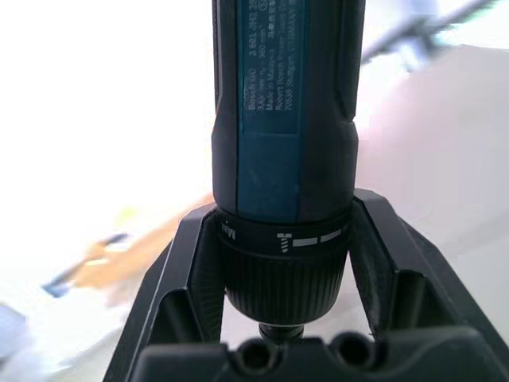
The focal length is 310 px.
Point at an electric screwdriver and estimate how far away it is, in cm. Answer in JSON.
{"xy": [285, 139], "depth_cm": 6.6}
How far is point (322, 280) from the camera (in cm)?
8.1
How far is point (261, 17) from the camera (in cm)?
6.1
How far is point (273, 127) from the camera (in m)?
0.07
